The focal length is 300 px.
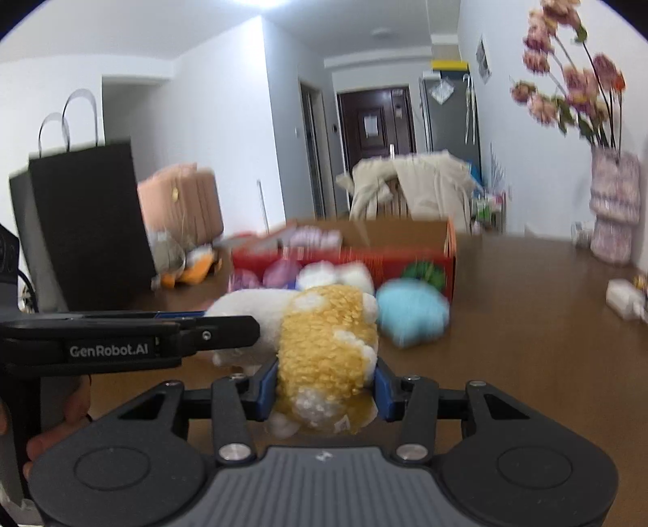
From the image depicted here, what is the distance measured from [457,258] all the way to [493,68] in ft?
6.107

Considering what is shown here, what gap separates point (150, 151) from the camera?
3.151m

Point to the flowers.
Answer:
(567, 81)

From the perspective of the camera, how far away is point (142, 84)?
9.042 feet

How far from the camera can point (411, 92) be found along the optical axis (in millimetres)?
3713

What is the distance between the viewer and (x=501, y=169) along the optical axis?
67.20 inches

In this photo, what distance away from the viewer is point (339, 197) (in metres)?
4.487

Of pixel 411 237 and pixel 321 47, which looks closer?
pixel 411 237

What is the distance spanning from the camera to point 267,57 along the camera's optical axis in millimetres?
2328

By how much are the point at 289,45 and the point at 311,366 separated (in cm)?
394.0

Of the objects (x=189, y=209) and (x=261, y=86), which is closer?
(x=189, y=209)

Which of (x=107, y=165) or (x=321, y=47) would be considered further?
(x=321, y=47)

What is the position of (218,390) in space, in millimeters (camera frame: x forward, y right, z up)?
(85, -33, -30)

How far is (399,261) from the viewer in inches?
14.16

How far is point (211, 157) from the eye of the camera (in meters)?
2.942

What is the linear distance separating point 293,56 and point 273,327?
392.2cm

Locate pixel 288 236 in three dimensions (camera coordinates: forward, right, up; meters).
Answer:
(0.600, -0.076, 0.114)

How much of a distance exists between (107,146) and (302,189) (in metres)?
3.059

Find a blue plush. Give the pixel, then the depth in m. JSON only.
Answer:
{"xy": [410, 318], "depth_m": 0.297}
